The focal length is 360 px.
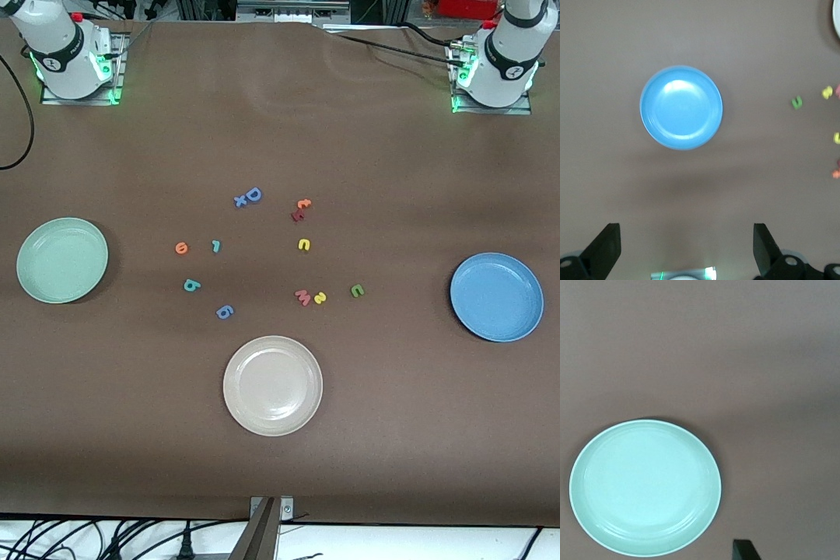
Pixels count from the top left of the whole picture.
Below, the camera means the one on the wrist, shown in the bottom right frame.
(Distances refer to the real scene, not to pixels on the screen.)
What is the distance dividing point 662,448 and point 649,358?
0.120 m

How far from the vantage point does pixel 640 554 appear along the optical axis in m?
0.493

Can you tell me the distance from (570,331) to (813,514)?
1.369 feet

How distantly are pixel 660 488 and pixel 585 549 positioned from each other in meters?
0.148

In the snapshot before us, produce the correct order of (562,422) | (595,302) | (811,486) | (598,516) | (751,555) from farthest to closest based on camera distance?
(811,486)
(598,516)
(562,422)
(595,302)
(751,555)

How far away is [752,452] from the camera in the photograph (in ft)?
1.640

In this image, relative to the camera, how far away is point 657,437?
0.470 metres

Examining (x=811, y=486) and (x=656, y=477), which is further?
(x=811, y=486)

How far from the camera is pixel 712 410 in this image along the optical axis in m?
0.475

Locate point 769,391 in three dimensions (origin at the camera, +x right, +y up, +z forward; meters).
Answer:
(0.088, 0.037, 0.478)

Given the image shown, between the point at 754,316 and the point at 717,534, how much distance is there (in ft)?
1.002

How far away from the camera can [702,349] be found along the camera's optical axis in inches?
17.72

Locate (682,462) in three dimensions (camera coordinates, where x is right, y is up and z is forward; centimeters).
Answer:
(-2.5, -5.7, 48.6)

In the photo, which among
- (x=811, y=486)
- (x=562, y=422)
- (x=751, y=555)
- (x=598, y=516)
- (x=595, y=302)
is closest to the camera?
(x=751, y=555)

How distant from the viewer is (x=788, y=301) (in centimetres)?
44.9

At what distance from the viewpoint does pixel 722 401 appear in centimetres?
47.3

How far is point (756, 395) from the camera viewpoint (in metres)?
0.477

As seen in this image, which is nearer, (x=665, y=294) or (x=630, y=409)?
(x=665, y=294)

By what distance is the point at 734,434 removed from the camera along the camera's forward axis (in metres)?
0.489

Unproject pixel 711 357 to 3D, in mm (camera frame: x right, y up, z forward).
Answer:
(13, 78, 455)

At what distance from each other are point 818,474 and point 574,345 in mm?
372

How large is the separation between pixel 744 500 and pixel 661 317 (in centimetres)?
27.4
